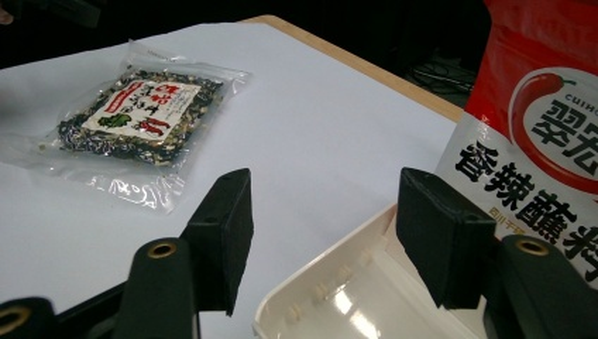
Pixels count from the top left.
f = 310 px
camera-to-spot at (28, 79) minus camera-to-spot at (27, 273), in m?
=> 0.20 m
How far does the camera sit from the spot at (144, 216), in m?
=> 0.29 m
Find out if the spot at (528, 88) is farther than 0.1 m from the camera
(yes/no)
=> yes
